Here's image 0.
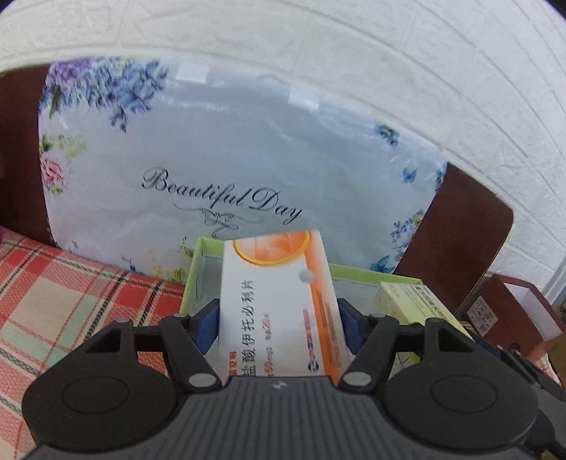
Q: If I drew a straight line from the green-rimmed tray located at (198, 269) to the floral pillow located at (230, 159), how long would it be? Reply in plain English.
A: The distance separating the green-rimmed tray located at (198, 269) and the floral pillow located at (230, 159) is roughly 0.108 meters.
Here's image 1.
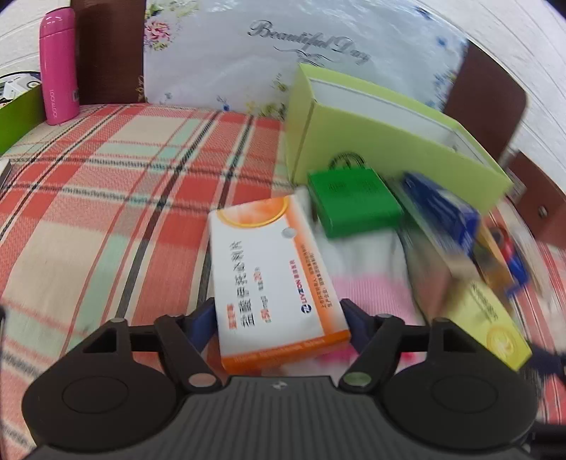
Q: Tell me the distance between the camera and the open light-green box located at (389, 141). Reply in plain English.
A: The photo places the open light-green box located at (389, 141) at a depth of 0.208 meters.
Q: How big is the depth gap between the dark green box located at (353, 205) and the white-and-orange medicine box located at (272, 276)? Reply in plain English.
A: From the viewpoint, the dark green box located at (353, 205) is farther than the white-and-orange medicine box located at (272, 276) by approximately 0.047 meters.
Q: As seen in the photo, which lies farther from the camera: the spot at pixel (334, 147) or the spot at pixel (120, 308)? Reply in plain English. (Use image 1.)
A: Depth comparison of the spot at pixel (334, 147) and the spot at pixel (120, 308): the farther is the spot at pixel (334, 147).
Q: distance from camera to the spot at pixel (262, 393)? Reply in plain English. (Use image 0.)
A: Looking through the camera, the spot at pixel (262, 393) is about 0.056 meters away.
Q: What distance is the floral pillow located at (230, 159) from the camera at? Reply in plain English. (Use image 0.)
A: Relative to the camera, the floral pillow located at (230, 159) sits at a depth of 0.243 meters.
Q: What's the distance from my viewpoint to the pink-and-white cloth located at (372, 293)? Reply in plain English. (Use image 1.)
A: Measured from the camera, the pink-and-white cloth located at (372, 293) is 0.162 meters away.
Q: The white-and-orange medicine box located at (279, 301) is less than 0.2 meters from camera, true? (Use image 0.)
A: Yes.
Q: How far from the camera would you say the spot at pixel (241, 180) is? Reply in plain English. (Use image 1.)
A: The spot at pixel (241, 180) sits 0.243 meters from the camera.
